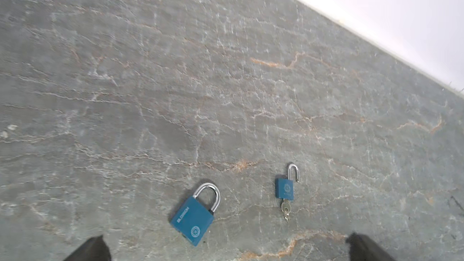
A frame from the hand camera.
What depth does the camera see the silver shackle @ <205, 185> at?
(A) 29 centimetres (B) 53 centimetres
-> (A)
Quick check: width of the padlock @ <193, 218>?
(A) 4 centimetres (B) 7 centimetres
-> (A)
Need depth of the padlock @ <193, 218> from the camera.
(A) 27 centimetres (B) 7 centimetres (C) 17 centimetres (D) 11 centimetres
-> (A)
